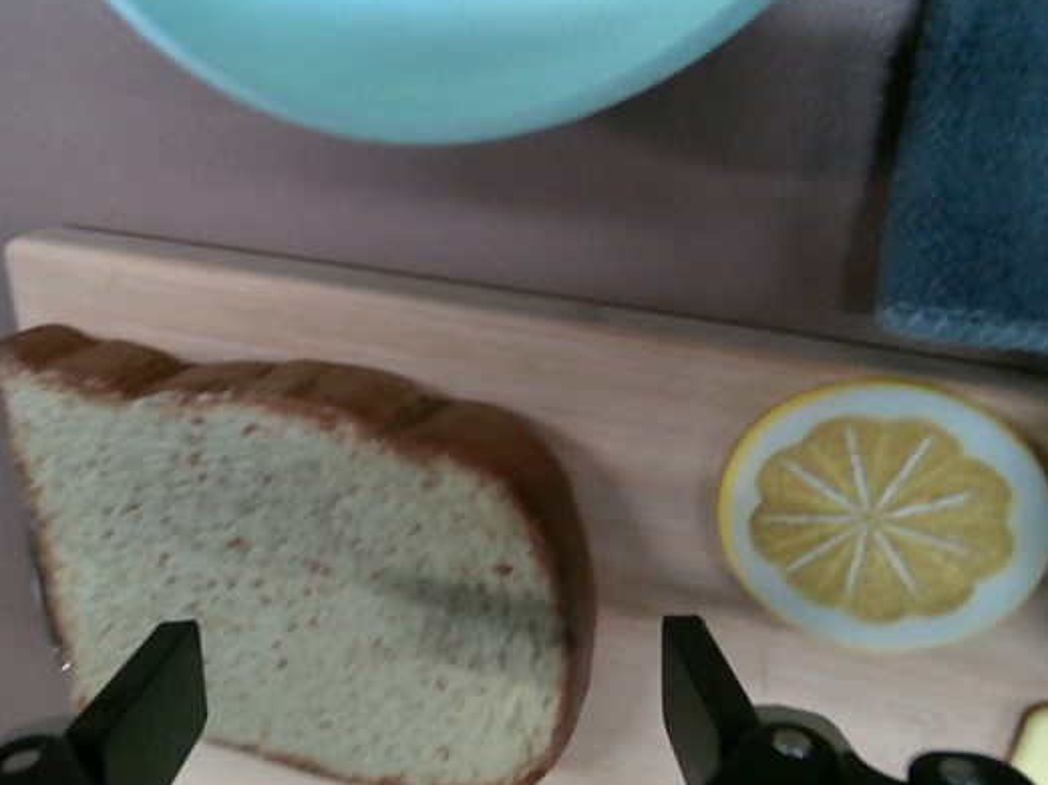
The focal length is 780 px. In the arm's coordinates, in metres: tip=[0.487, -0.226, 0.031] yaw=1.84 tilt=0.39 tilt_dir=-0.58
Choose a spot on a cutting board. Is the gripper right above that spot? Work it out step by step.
Cutting board: pixel (644, 401)
Where the gripper would land: (443, 609)
Error right in the picture ≈ 0.039 m
Error up in the picture ≈ 0.046 m
Picture right, in the arm's axes = (cos(yaw), sin(yaw)) = (cos(1.84), sin(1.84)) = (-0.266, 0.964)
Picture up, in the arm's axes = (-sin(yaw), cos(yaw)) = (-0.964, -0.266)
Move = error right * picture right + error up * picture up = 0.039 * (-0.266, 0.964) + 0.046 * (-0.964, -0.266) = (-0.055, 0.025) m
Target = tip + move = (0.487, -0.226) + (-0.055, 0.025) = (0.432, -0.201) m
Distance to move = sqrt((-0.055)^2 + 0.025^2) = 0.060 m
Lined up (within 0.02 m)? 0.060 >= 0.02, so no
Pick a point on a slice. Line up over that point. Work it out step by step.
Slice: pixel (367, 538)
Where the gripper would land: (443, 609)
Error right in the picture ≈ -0.018 m
Error up in the picture ≈ 0.015 m
Picture right, in the arm's axes = (cos(yaw), sin(yaw)) = (cos(1.84), sin(1.84)) = (-0.266, 0.964)
Picture up, in the arm's axes = (-sin(yaw), cos(yaw)) = (-0.964, -0.266)
Move = error right * picture right + error up * picture up = -0.018 * (-0.266, 0.964) + 0.015 * (-0.964, -0.266) = (-0.010, -0.021) m
Target = tip + move = (0.487, -0.226) + (-0.010, -0.021) = (0.477, -0.247) m
Distance to move = sqrt((-0.010)^2 + (-0.021)^2) = 0.023 m
Already lined up (within 0.02 m)? 0.023 >= 0.02, so no
